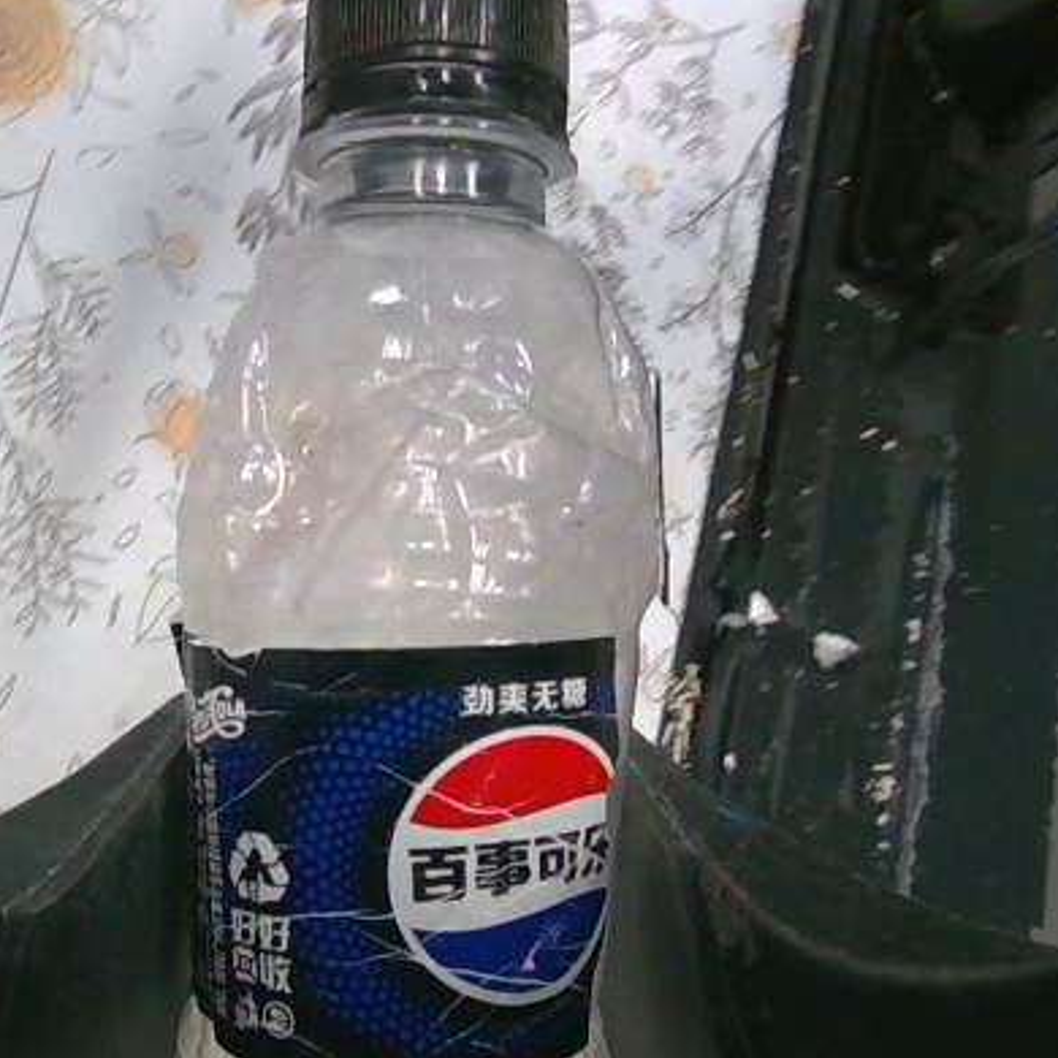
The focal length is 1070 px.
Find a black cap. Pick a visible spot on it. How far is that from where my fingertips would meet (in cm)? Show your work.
Where the fingertips would meet: pixel (394, 722), depth: about 14.9 cm
Black cap: pixel (435, 25), depth: about 10.6 cm
Forward = object depth - fingertip depth = 10.6 - 14.9 = -4.3 cm
Right of the fingertips: about 0.4 cm
Down from the fingertips: about -7.5 cm
Total distance = sqrt(forward^2 + right^2 + down^2) = sqrt((-4.3)^2 + 0.4^2 + (-7.5)^2) = 8.7 cm
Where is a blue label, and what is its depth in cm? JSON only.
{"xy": [400, 801], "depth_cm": 9.5}
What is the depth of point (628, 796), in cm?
10.8
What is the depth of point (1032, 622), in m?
0.348
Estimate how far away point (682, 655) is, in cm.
31.1
